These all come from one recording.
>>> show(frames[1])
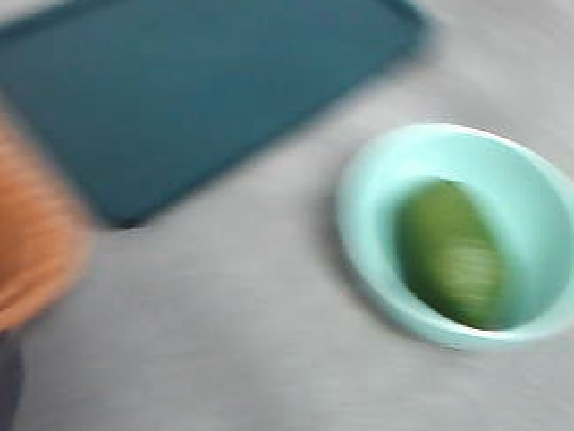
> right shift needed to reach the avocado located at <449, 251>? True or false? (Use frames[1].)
true
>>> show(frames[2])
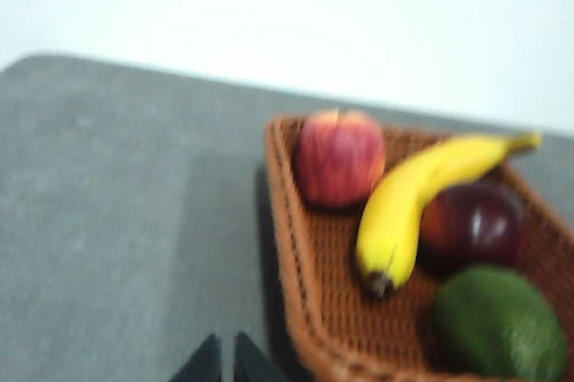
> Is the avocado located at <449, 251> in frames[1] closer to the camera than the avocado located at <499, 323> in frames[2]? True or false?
false
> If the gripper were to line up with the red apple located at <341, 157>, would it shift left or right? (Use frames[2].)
right
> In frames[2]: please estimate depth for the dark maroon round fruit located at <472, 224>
approx. 332 mm
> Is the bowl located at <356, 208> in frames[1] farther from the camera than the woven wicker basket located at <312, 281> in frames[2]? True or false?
true
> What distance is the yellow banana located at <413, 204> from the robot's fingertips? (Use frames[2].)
approx. 272 mm
